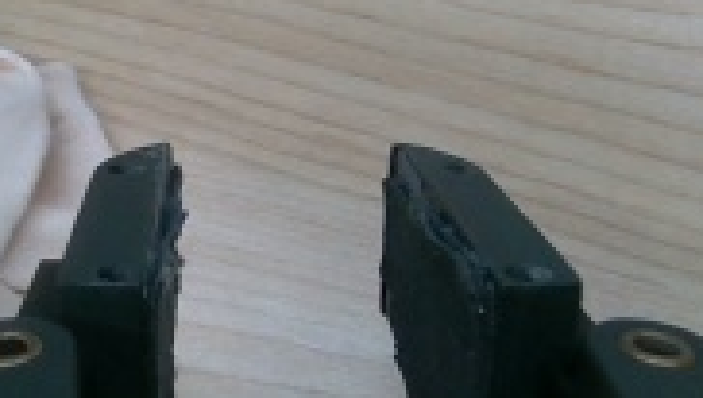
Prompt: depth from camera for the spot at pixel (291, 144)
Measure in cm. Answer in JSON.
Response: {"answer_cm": 15.7}

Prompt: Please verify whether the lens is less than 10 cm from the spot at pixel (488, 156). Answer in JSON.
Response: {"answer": false}

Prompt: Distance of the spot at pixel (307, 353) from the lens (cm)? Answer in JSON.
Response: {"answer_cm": 13.6}

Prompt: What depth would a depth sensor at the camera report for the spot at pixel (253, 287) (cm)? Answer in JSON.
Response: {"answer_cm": 14.3}

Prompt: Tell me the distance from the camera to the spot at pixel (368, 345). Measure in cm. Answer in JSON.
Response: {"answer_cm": 13.6}

